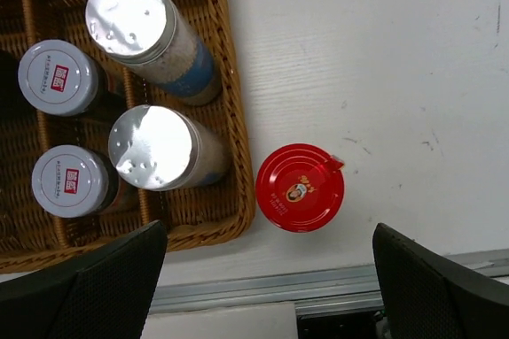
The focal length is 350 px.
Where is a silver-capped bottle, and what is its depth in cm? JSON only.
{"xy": [135, 23], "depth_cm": 22.8}
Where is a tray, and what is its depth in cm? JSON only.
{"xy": [42, 8], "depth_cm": 34.3}
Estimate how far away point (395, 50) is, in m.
0.380
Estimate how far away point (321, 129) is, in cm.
38.6
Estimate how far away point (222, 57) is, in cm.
32.3
